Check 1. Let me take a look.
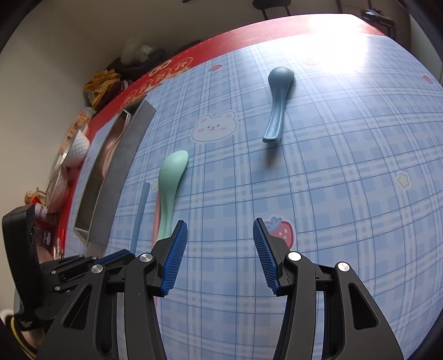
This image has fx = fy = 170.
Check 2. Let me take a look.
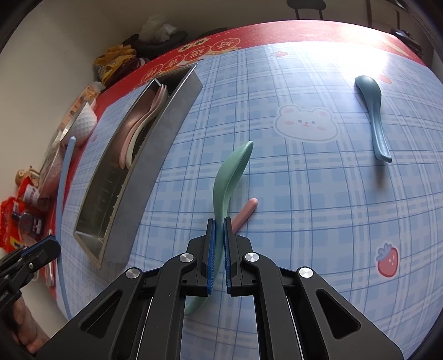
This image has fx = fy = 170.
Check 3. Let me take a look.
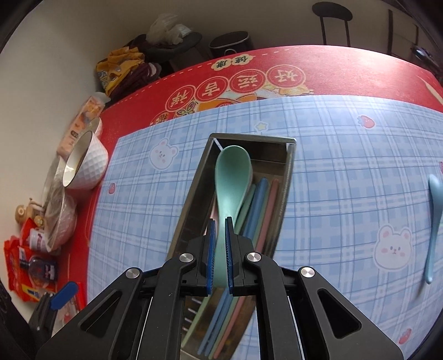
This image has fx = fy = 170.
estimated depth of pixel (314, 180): 16.8 cm
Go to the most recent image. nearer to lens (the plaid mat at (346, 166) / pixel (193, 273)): Pixel (193, 273)
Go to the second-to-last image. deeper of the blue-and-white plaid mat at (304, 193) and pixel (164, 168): Pixel (164, 168)
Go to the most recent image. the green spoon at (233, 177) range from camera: 17.2 cm
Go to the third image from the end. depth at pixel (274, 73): 18.0 cm
